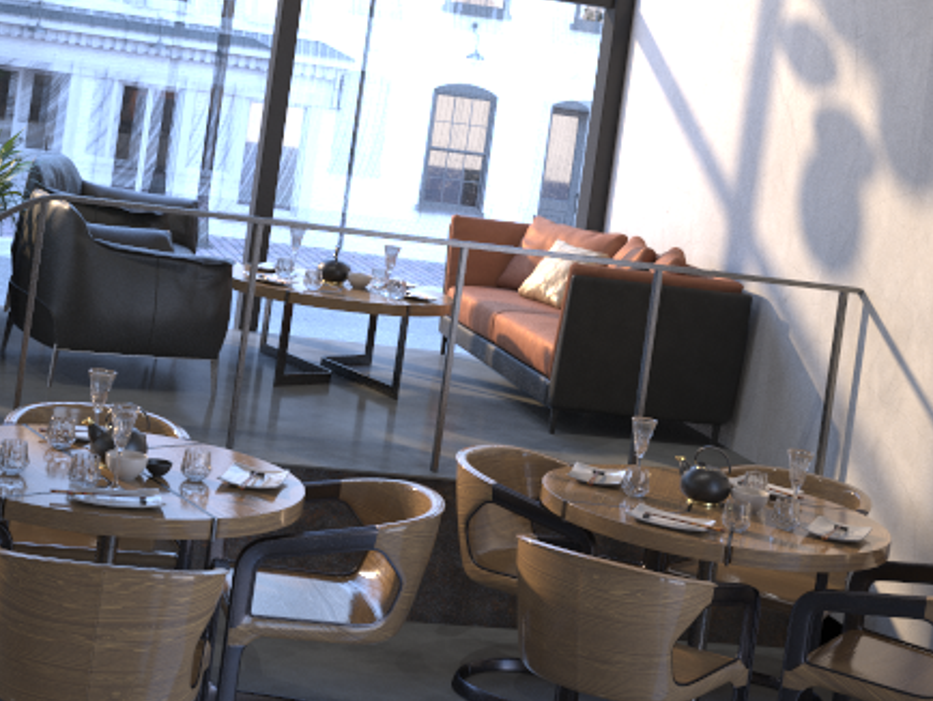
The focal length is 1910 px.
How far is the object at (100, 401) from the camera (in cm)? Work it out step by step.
Edges: (102, 367), (101, 428)
Physical size: about 18.0 cm
Apparent size = sqrt((102 - 101)^2 + (428 - 367)^2) = 61 px
Depth = focal length * physical size / apparent size = 1910 * 18.0 / 61 = 563.6 cm
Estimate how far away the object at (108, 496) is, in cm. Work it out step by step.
Edges: (67, 496), (163, 499)
Physical size: about 25.1 cm
Apparent size = sqrt((163 - 67)^2 + (499 - 496)^2) = 96 px
Depth = focal length * physical size / apparent size = 1910 * 25.1 / 96 = 499.4 cm
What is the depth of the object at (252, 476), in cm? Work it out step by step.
Edges: (223, 474), (286, 482)
Physical size: about 18.1 cm
Apparent size = sqrt((286 - 223)^2 + (482 - 474)^2) = 64 px
Depth = focal length * physical size / apparent size = 1910 * 18.1 / 64 = 540.2 cm
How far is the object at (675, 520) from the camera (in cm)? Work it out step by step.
Edges: (623, 510), (718, 527)
Physical size: about 28.5 cm
Apparent size = sqrt((718 - 623)^2 + (527 - 510)^2) = 97 px
Depth = focal length * physical size / apparent size = 1910 * 28.5 / 97 = 561.2 cm
